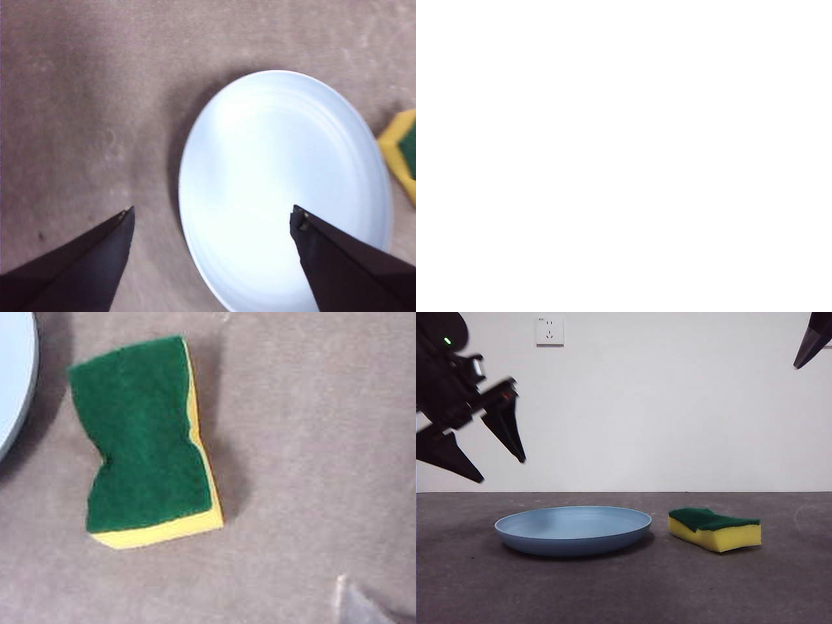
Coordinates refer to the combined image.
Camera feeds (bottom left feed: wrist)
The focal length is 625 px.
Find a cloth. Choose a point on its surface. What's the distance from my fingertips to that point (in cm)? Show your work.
Where the fingertips would meet: at (156, 594), depth ≈ 13.4 cm
Cloth: at (144, 439), depth ≈ 31.9 cm
Ahead = object depth − fingertip depth = 31.9 − 13.4 = 18.5 cm
Right of the fingertips ≈ -0.7 cm
Down from the fingertips ≈ -4.3 cm
Distance = √(ahead² + right² + down²) = √(18.5² + (-0.7)² + (-4.3)²) = 19.0 cm
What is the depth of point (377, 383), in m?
0.319
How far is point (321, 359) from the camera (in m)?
0.333
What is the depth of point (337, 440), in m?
0.319
